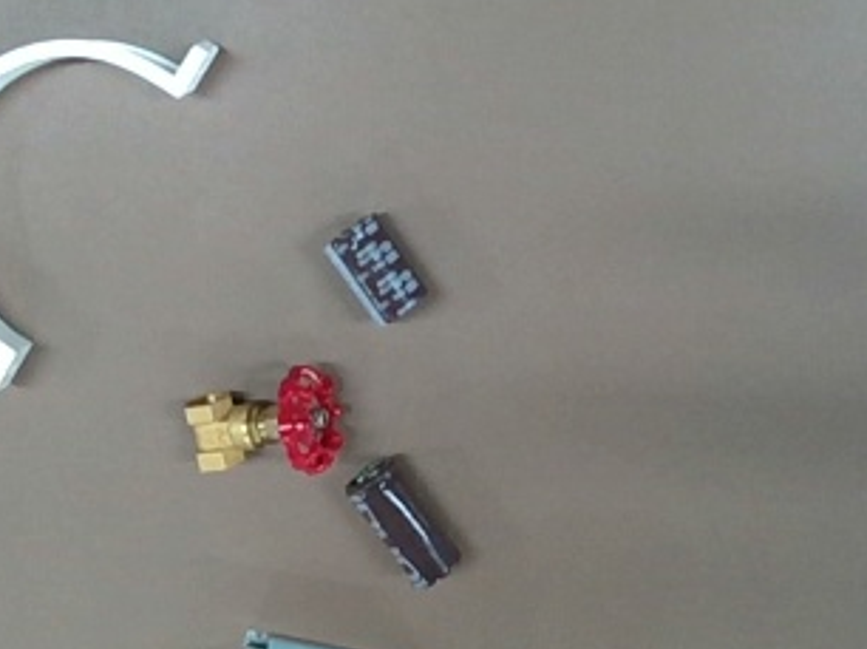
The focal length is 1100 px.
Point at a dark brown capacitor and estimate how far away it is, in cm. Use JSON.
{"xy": [403, 522], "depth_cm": 53.8}
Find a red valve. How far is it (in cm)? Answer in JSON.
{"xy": [293, 426], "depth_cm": 50.5}
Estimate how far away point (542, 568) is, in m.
0.561
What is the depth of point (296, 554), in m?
0.568
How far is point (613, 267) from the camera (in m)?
0.528
